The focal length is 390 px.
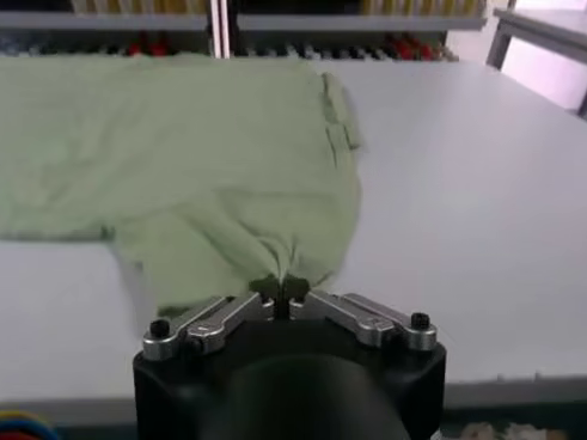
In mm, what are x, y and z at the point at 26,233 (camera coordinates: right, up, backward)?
(-226, -12, -328)

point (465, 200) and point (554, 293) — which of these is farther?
point (465, 200)

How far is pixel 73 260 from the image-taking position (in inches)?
12.19

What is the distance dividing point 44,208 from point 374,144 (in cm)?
37.6

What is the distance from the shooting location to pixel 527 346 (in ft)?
0.815

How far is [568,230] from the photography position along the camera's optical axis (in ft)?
1.167

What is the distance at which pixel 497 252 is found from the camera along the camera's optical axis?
326 mm

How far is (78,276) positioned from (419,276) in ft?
0.854

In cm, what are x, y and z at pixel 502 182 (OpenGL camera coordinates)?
(23.2, 4.2, -43.3)

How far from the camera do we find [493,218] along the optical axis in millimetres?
371

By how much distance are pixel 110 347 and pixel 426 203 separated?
303 mm

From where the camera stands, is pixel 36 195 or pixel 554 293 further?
pixel 36 195

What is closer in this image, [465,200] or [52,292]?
[52,292]

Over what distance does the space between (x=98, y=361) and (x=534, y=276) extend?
0.316 m

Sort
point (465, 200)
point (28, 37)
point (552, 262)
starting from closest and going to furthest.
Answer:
1. point (552, 262)
2. point (465, 200)
3. point (28, 37)

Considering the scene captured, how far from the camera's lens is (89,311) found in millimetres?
267

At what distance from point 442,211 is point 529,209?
87 mm

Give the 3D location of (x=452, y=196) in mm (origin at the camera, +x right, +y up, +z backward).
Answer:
(163, 24, -402)

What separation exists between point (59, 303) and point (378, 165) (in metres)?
0.346

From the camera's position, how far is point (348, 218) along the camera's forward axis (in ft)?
1.182

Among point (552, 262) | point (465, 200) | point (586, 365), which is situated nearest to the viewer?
point (586, 365)

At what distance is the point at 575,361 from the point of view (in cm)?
24.1

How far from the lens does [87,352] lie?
0.790ft
